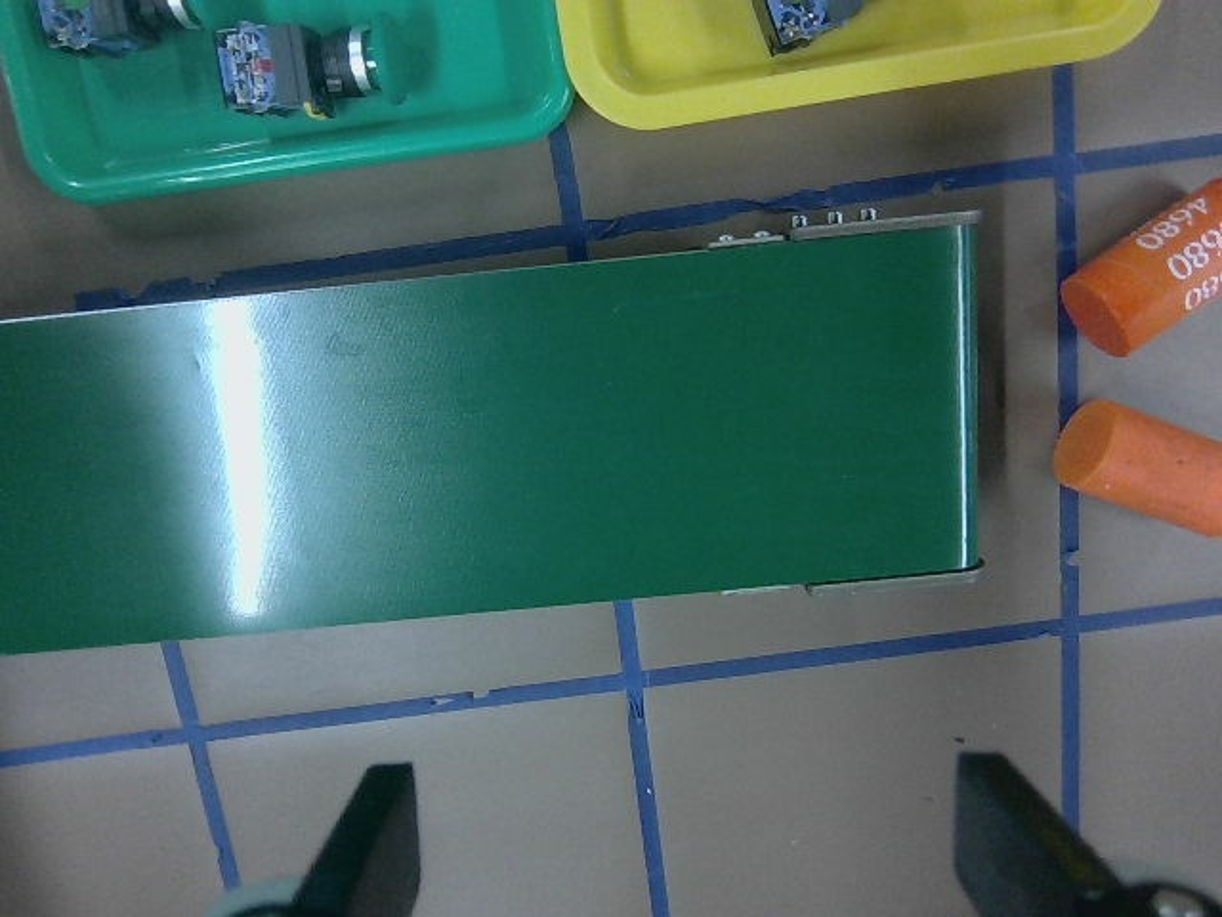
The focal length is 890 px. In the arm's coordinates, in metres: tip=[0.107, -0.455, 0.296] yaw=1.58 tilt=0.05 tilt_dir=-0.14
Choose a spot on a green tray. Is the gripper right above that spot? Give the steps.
Green tray: pixel (138, 125)
Going straight down, the gripper lands at: (647, 504)
Error right in the picture ≈ -0.235 m
Error up in the picture ≈ 0.174 m
Picture right, in the arm's axes = (cos(yaw), sin(yaw)) = (cos(1.58), sin(1.58)) = (-0.009, 1.000)
Picture up, in the arm's axes = (-sin(yaw), cos(yaw)) = (-1.000, -0.009)
Move = error right × picture right + error up × picture up = -0.235 × (-0.009, 1.000) + 0.174 × (-1.000, -0.009) = (-0.172, -0.237) m
Target = tip + move = (0.107, -0.455) + (-0.172, -0.237) = (-0.065, -0.692) m
Distance to move = √((-0.172)² + (-0.237)²) = 0.293 m
Lined up (within 0.02 m)? 0.293 ≥ 0.02, so no
